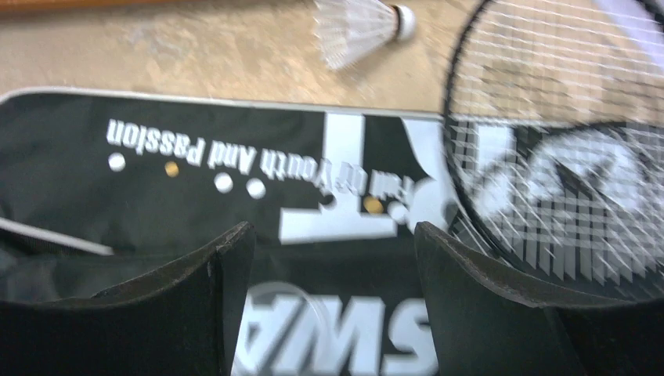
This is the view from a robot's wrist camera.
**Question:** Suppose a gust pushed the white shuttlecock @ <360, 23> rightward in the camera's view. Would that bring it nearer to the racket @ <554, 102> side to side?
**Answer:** yes

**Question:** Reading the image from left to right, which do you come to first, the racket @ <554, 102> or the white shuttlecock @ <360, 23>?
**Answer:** the white shuttlecock

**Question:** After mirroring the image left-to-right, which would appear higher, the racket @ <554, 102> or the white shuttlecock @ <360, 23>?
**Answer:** the white shuttlecock

